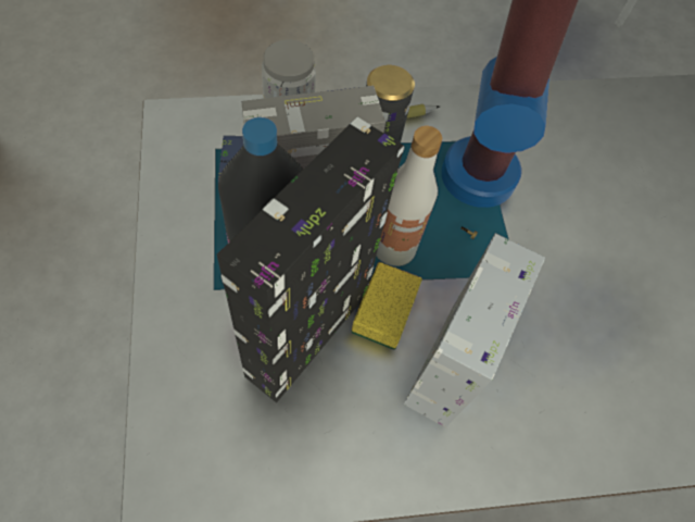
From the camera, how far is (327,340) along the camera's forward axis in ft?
2.444

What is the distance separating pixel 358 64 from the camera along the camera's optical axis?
2.148m

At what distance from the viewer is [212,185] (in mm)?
854

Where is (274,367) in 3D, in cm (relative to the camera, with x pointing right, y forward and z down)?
(-7.4, 59.2, 10.7)

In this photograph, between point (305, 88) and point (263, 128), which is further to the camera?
point (305, 88)

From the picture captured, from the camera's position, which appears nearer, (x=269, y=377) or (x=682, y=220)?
(x=269, y=377)

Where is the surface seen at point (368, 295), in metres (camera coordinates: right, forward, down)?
(0.027, 0.748, 0.043)

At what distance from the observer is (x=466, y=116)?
0.957m

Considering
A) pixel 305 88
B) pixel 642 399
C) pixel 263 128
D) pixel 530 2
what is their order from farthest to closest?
pixel 305 88
pixel 642 399
pixel 530 2
pixel 263 128

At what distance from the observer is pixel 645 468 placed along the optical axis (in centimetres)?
71.2

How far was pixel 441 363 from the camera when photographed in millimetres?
576

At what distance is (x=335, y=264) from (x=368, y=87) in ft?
0.838

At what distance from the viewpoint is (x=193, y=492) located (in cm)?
65.3

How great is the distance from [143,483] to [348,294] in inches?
12.34

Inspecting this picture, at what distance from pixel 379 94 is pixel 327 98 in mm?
136

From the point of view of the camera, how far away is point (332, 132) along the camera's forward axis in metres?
0.671

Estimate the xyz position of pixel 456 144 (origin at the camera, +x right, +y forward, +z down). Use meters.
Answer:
(0.161, 0.880, -0.172)

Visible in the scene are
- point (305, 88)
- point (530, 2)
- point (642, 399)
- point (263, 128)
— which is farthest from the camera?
point (305, 88)

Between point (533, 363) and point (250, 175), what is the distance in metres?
0.449

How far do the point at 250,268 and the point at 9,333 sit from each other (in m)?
1.408

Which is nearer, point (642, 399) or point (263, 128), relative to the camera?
point (263, 128)

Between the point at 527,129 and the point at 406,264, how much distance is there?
0.230 metres

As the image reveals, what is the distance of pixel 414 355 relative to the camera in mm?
754
